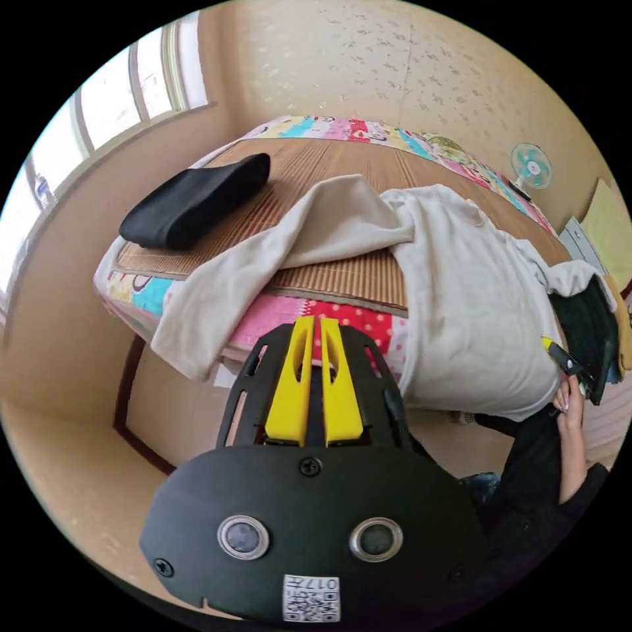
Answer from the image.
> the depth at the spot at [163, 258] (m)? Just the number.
0.299
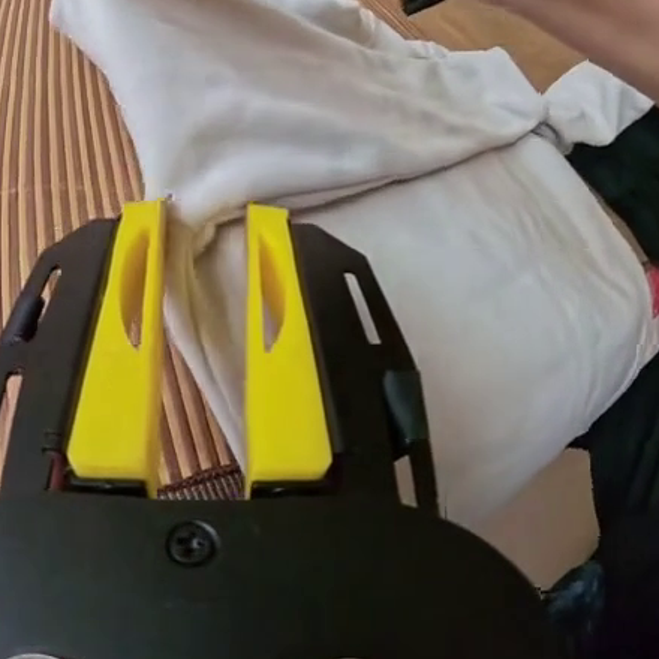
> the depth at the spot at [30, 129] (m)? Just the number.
0.178
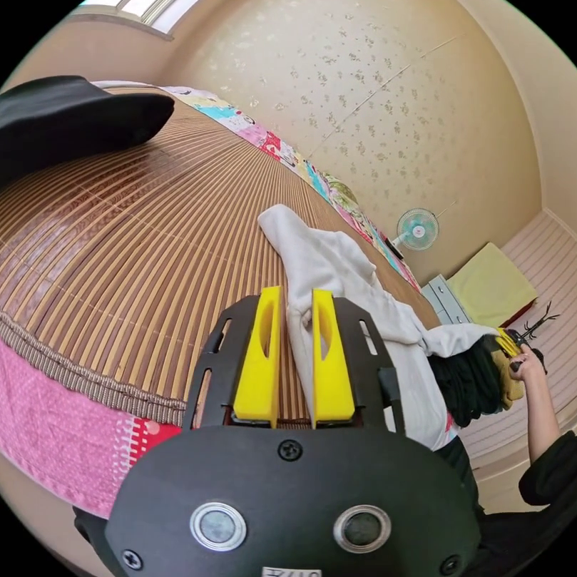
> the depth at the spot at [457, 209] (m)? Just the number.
1.561
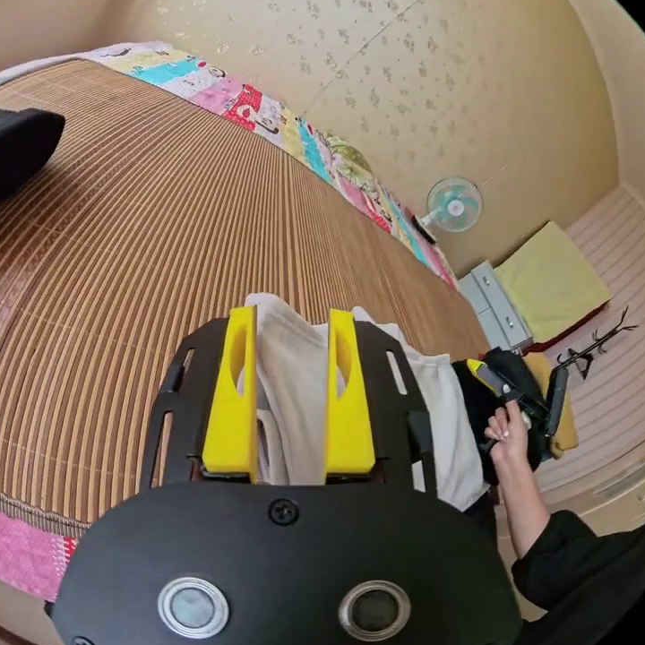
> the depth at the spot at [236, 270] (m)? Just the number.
0.313
